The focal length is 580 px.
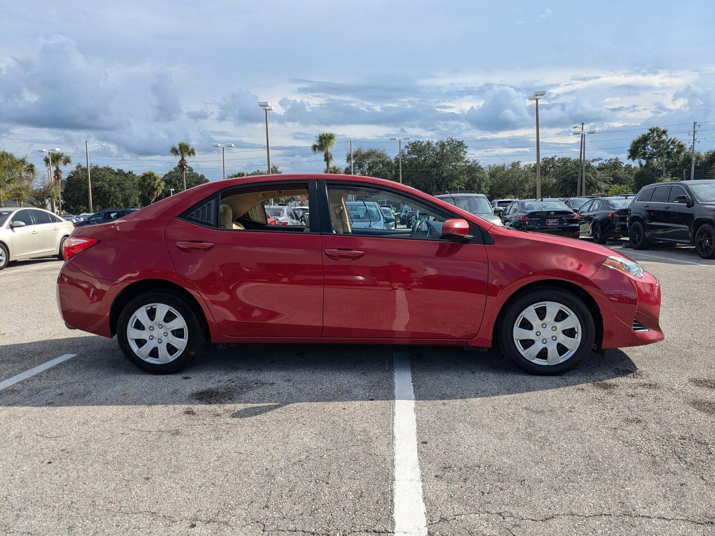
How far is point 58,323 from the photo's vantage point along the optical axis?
22.3 ft

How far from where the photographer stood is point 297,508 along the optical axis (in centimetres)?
263

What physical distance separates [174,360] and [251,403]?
945 mm

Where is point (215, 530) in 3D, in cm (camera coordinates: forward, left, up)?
(247, 61, -112)

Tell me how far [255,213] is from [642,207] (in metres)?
12.8

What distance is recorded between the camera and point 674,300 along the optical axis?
755cm

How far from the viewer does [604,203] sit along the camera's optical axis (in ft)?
59.1

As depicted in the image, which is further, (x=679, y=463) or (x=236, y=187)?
(x=236, y=187)

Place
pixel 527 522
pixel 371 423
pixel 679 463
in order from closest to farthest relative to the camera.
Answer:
pixel 527 522, pixel 679 463, pixel 371 423

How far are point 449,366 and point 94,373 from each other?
2.93 meters

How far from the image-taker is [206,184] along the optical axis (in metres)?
4.83

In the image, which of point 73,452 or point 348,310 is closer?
point 73,452

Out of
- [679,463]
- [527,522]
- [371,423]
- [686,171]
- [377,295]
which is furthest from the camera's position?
[686,171]

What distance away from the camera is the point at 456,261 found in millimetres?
4332

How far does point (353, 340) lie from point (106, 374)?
2061mm

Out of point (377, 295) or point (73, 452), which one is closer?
point (73, 452)

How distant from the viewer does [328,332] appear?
14.7ft

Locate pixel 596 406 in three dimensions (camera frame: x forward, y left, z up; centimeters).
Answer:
(386, -160, -93)

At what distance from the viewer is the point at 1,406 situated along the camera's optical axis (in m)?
4.02

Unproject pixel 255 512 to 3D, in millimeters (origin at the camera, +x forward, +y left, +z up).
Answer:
(2607, 459, -1103)

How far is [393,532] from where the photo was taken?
2.44 meters

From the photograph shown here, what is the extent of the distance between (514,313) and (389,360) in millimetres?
1197

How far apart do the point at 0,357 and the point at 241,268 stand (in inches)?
105
